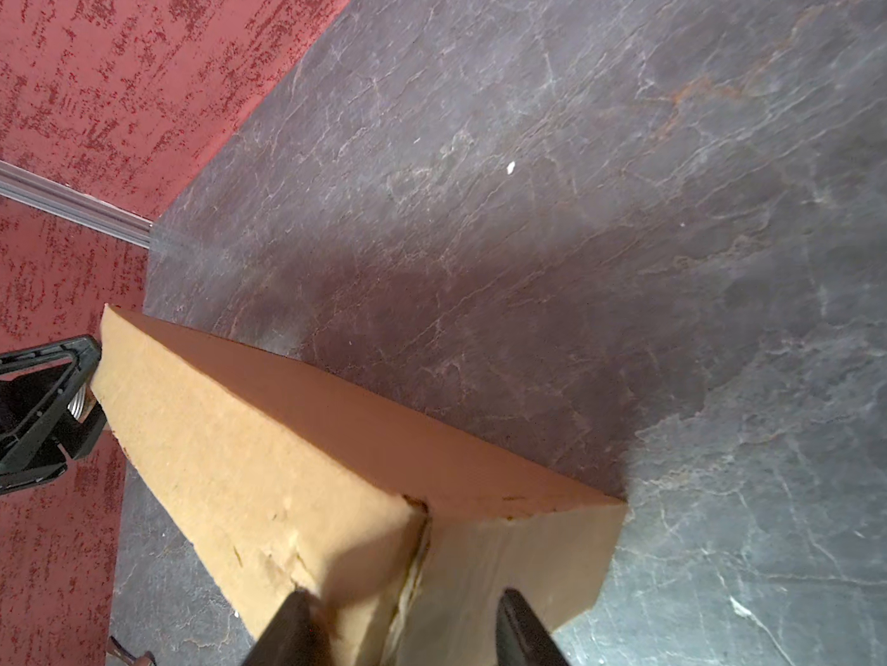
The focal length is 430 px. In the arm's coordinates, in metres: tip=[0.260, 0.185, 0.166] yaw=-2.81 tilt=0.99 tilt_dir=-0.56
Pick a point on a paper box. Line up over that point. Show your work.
Paper box: pixel (319, 489)
Where the gripper would land: (393, 613)
Error right in the image: about -0.010 m
Error up in the image: about 0.024 m
Image right, in the arm's axes = (cos(yaw), sin(yaw)) = (cos(-2.81), sin(-2.81)) = (-0.946, -0.326)
Image up, in the arm's axes = (-sin(yaw), cos(yaw)) = (0.326, -0.946)
Move = error right * image right + error up * image up = -0.010 * (-0.946, -0.326) + 0.024 * (0.326, -0.946) = (0.017, -0.019) m
New position = tip + move = (0.260, 0.185) + (0.017, -0.019) = (0.277, 0.166) m
Length of the move = sqrt(0.017^2 + (-0.019)^2) = 0.025 m
Lined up already (within 0.02 m)? 0.025 >= 0.02, so no
